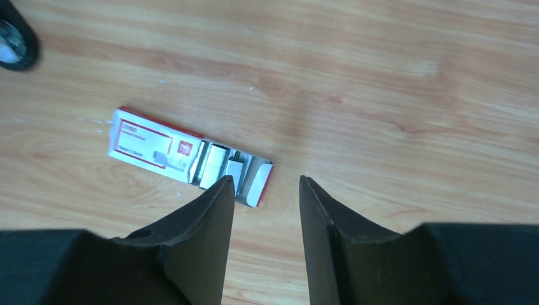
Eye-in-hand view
The distance separating the open red-and-white box at (152, 147) from the fingertips is 102 mm.
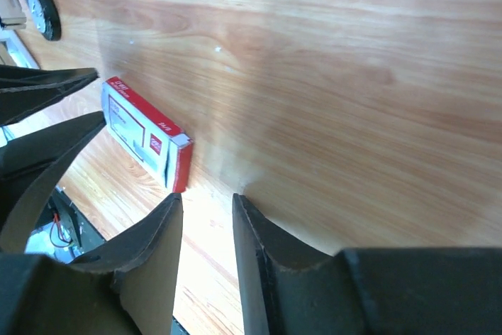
The distance separating the box at (142, 133) from the fingertips is 55 mm.
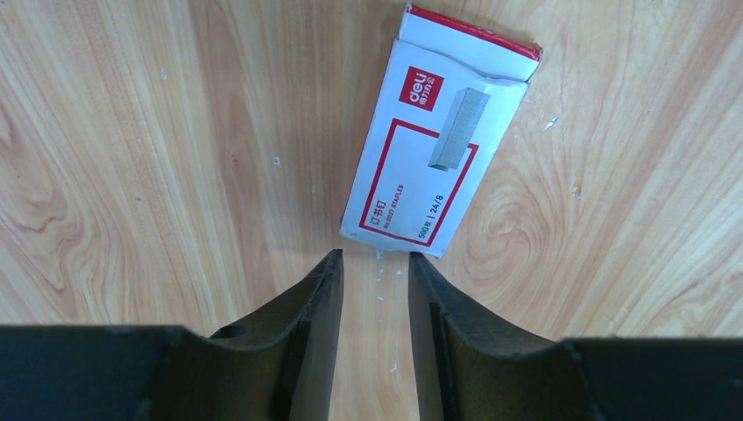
The distance separating the red label at (413, 98) from the fingertips is 67 mm.
